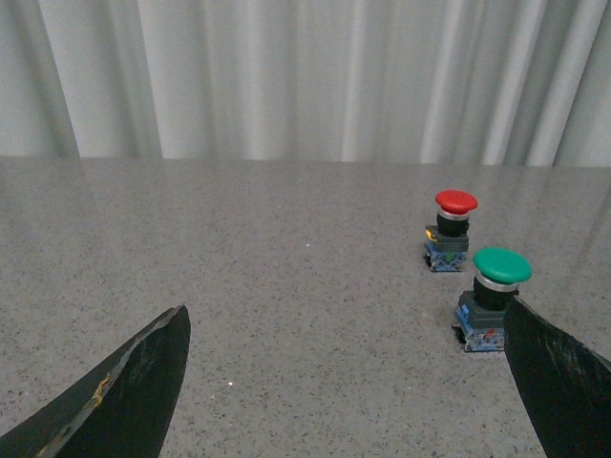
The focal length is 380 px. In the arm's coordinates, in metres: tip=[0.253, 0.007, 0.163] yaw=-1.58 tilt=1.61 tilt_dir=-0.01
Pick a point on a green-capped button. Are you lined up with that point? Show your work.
Green-capped button: at (492, 299)
Going straight down, the gripper lands: below the picture
Error right in the picture ~ 0.129 m
Error up in the picture ~ 0.141 m
Picture right, in the arm's axes = (cos(yaw), sin(yaw)) = (cos(-1.58), sin(-1.58)) = (-0.009, -1.000)
Picture up, in the arm's axes = (-sin(yaw), cos(yaw)) = (1.000, -0.009)
Move = error right * picture right + error up * picture up = 0.129 * (-0.009, -1.000) + 0.141 * (1.000, -0.009) = (0.140, -0.130) m
Goal = tip + move = (0.253, 0.007) + (0.140, -0.130) = (0.393, -0.123) m
Length of the move = sqrt(0.140**2 + (-0.130)**2) = 0.191 m
Lined up (within 0.02 m)? 0.191 >= 0.02, so no
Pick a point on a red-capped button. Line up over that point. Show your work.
Red-capped button: at (451, 230)
Going straight down, the gripper lands: below the picture
Error right in the picture ~ 0.135 m
Error up in the picture ~ 0.247 m
Picture right, in the arm's axes = (cos(yaw), sin(yaw)) = (cos(-1.58), sin(-1.58)) = (-0.009, -1.000)
Picture up, in the arm's axes = (-sin(yaw), cos(yaw)) = (1.000, -0.009)
Move = error right * picture right + error up * picture up = 0.135 * (-0.009, -1.000) + 0.247 * (1.000, -0.009) = (0.246, -0.137) m
Goal = tip + move = (0.253, 0.007) + (0.246, -0.137) = (0.499, -0.130) m
Length of the move = sqrt(0.246**2 + (-0.137)**2) = 0.282 m
Lined up already (within 0.02 m)? 0.282 >= 0.02, so no
